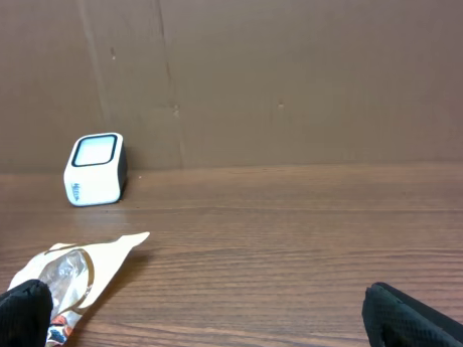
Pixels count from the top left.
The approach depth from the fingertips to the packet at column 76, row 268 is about 0.20 metres.
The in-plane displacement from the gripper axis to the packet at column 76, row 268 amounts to 0.14 metres to the left and 0.15 metres down.
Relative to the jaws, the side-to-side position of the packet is 0.14 metres to the left.
